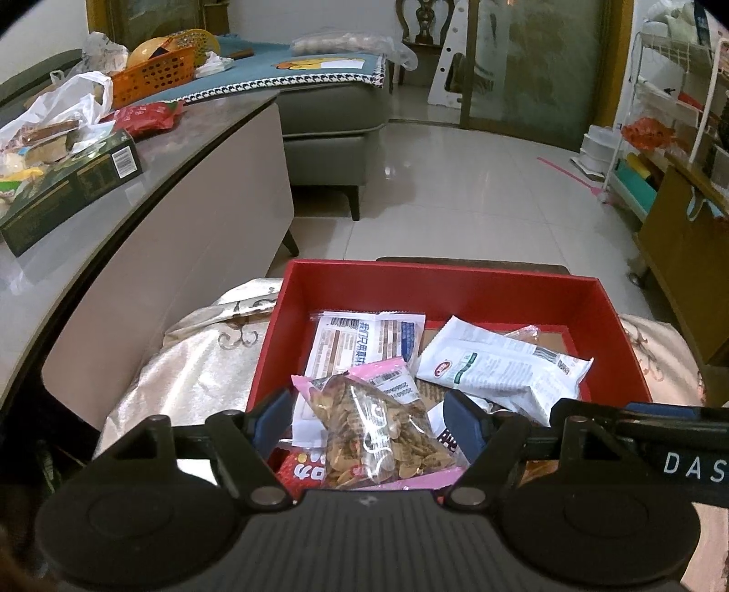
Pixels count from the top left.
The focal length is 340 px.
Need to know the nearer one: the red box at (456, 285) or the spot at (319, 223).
red box at (456, 285)
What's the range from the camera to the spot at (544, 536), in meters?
0.043
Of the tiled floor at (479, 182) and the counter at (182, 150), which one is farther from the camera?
tiled floor
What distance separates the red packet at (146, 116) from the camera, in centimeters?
38.5
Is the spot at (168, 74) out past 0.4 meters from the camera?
yes
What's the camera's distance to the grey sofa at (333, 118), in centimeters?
65.1
